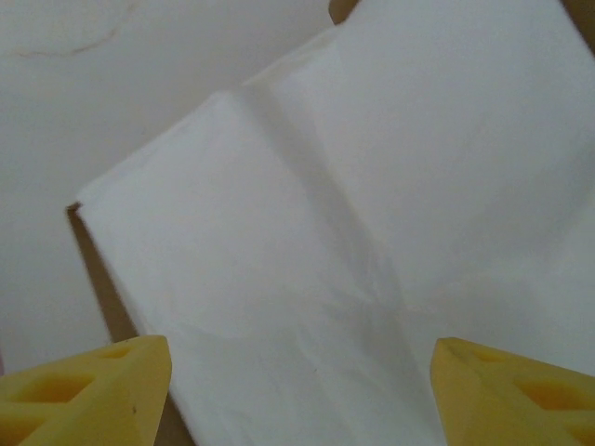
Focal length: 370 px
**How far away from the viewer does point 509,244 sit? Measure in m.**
It's 0.122 m away.

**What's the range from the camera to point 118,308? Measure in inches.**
It's 6.6 in away.

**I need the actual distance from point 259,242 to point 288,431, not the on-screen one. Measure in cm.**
Around 7.7 cm, point to point.

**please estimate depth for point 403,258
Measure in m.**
It's roughly 0.133 m from the lens.

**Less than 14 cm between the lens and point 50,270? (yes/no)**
No.

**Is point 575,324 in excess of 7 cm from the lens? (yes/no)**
Yes.

